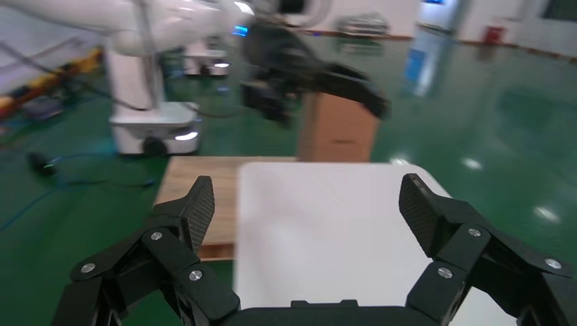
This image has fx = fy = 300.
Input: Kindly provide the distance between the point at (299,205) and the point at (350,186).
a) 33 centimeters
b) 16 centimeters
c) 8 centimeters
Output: b
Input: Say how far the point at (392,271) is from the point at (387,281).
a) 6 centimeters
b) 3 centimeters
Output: b
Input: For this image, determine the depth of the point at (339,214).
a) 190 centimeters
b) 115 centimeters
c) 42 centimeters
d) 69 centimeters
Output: d
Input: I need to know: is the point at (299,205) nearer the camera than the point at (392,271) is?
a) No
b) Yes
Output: a
